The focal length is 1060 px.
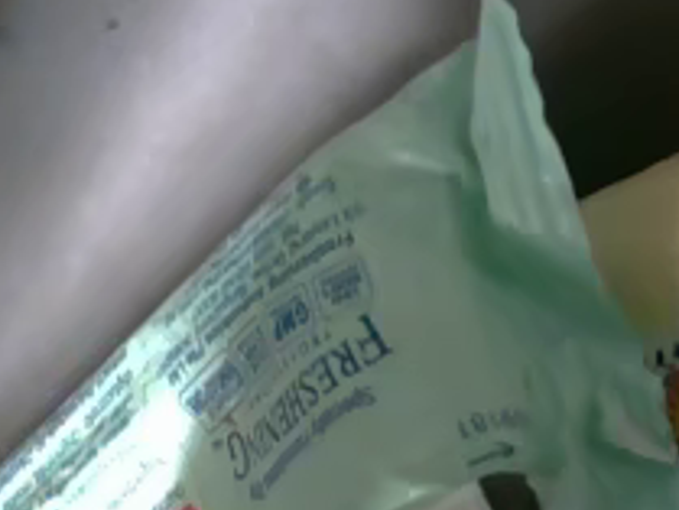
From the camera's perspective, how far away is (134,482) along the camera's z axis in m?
0.10

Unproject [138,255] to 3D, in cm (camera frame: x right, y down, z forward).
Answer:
(-2.2, 0.0, 12.3)

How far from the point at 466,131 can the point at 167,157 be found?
4.2cm

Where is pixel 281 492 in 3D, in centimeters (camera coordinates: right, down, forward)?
(-0.5, 2.0, 8.8)

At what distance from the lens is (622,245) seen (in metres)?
0.09

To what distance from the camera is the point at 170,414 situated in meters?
0.10

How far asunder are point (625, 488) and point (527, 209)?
0.075 feet

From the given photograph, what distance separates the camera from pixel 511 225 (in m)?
0.08

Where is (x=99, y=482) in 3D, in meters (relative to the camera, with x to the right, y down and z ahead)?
(-0.023, 0.022, 0.105)

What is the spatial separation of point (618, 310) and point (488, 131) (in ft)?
0.06

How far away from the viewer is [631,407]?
8.0 cm

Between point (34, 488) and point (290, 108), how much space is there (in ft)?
0.16

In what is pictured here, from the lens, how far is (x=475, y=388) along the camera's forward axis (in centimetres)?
8.0

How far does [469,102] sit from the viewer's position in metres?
0.09

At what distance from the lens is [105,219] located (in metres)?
0.12

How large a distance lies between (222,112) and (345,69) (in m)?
0.01

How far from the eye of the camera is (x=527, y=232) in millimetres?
82
